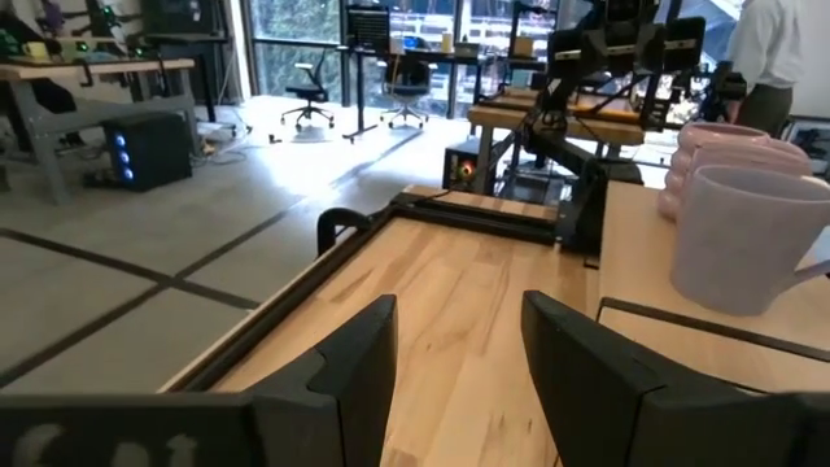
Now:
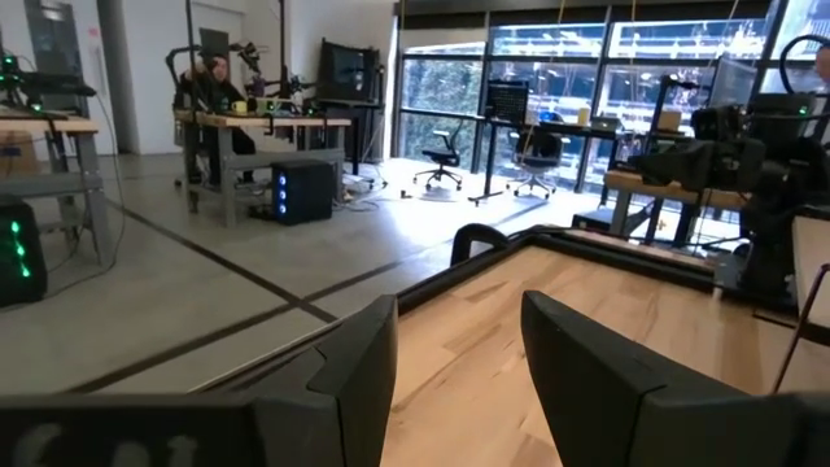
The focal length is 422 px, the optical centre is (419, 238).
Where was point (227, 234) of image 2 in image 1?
[60, 212]
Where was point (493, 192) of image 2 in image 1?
[367, 126]
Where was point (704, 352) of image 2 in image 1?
hidden
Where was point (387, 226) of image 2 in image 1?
[259, 177]
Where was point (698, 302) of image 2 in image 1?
[542, 259]
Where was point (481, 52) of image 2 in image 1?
out of view
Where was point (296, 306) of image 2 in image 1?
[168, 286]
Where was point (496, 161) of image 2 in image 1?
[366, 91]
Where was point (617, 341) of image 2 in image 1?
on the gripper
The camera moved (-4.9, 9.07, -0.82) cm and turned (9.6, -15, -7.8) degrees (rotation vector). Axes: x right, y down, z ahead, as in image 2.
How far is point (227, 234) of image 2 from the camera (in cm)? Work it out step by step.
Same point in image 1: (60, 212)
Lens distortion: small
Corrected for the turn = (60, 212) rotated by (-9.6, 15, 7.8) degrees = (221, 247)
Shift in y = 247 − 234 = 13 px
Pixels from centre = 247 − 238 = 9 px
Depth = (focal length × move down − pixels from centre × move ahead) / shift = (422 × 9.07 − 9 × (-0.82)) / 13 = (3827.54 − (-7.38)) / 13 = 3834.92 / 13 = 295.0 cm
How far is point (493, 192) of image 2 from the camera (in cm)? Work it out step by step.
Same point in image 1: (367, 126)
Lens distortion: small
Corrected for the turn = (367, 126) rotated by (-9.6, 15, 7.8) degrees = (489, 200)
Shift in y = 200 − 192 = 8 px, too small to triangulate
Depth ≈ 476.5 cm
